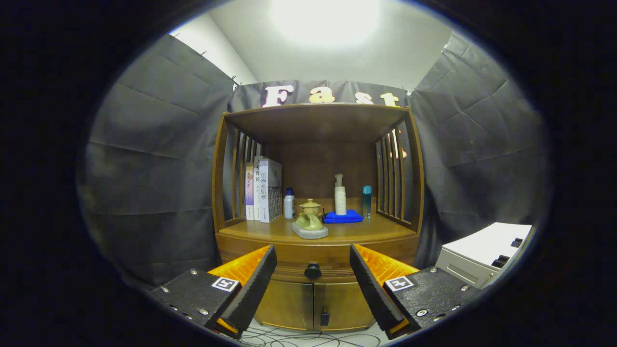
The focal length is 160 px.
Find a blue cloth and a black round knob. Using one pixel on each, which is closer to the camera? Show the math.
Blue cloth: at (352, 217), depth ≈ 51.8 cm
Black round knob: at (311, 273), depth ≈ 29.4 cm
Compare the depths: 29.4 < 51.8
Answer: black round knob
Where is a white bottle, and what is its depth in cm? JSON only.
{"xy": [339, 189], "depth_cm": 60.8}
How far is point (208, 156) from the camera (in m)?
0.919
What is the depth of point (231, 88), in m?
1.123
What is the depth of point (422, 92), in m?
0.976
